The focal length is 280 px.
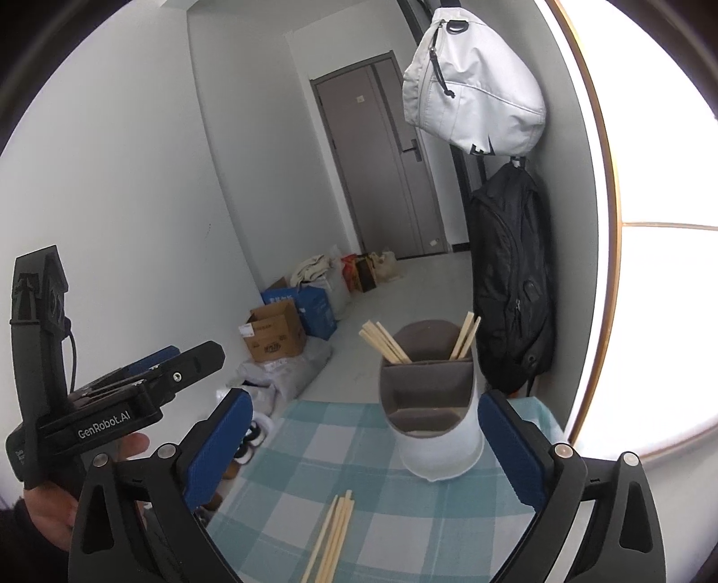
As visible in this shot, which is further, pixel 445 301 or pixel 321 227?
pixel 321 227

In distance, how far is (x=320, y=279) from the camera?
1.596 m

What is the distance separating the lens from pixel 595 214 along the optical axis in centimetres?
22.1

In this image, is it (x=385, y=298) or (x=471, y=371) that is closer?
(x=471, y=371)

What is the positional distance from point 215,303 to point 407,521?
4.029 ft

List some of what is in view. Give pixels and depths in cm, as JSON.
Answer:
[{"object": "loose chopsticks", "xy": [332, 538], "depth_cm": 24.9}, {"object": "holder", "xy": [439, 427], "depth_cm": 27.0}]

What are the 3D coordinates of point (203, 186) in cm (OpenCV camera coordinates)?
(-80.7, -61.4, 109.3)

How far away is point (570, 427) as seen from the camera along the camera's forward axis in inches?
14.21

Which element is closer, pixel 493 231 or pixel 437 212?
pixel 493 231

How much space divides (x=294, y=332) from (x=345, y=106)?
2.154 meters

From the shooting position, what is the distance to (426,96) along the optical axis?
0.989 feet

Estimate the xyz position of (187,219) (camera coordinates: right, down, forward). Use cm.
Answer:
(-81.9, -42.1, 102.2)

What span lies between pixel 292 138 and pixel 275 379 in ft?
6.032

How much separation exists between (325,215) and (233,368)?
156.0 centimetres

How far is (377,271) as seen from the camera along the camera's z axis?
7.043ft

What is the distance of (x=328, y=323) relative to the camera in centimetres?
160.1

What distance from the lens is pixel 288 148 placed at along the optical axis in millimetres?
1809

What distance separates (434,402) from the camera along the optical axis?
0.313 metres
